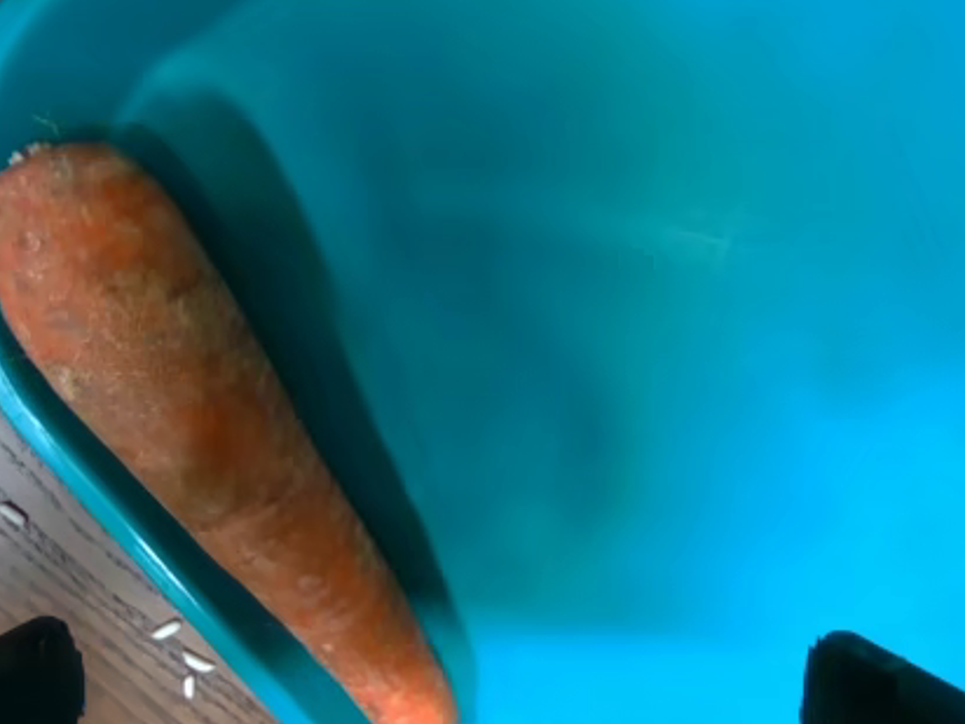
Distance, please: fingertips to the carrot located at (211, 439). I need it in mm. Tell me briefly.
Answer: The straight-line distance between the gripper tips and the carrot located at (211, 439) is 43 millimeters.
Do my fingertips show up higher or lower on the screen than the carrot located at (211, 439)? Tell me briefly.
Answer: In the image, the fingertips appear lower than the carrot located at (211, 439).
